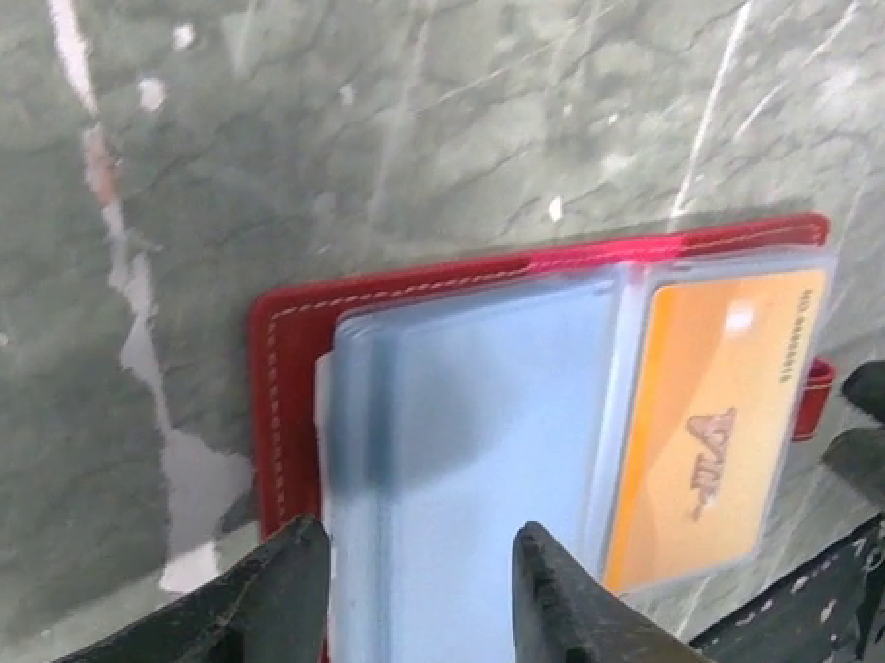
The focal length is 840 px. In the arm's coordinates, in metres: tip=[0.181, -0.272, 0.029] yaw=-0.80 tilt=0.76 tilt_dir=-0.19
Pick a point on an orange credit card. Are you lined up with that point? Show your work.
Orange credit card: at (732, 325)
Spot straight below the gripper: (389, 508)
Gap right in the image ≈ 0.095 m
Gap up in the image ≈ 0.016 m
Image right, in the arm's axes = (cos(yaw), sin(yaw)) = (cos(-0.80), sin(-0.80)) = (0.697, -0.717)
Image up, in the arm's axes = (-sin(yaw), cos(yaw)) = (0.717, 0.697)
Move = gap right × image right + gap up × image up = 0.095 × (0.697, -0.717) + 0.016 × (0.717, 0.697) = (0.078, -0.057) m
New position = tip + move = (0.181, -0.272) + (0.078, -0.057) = (0.259, -0.329) m
Length of the move = √(0.078² + (-0.057)²) = 0.097 m
Lined up (within 0.02 m)? 0.097 ≥ 0.02, so no
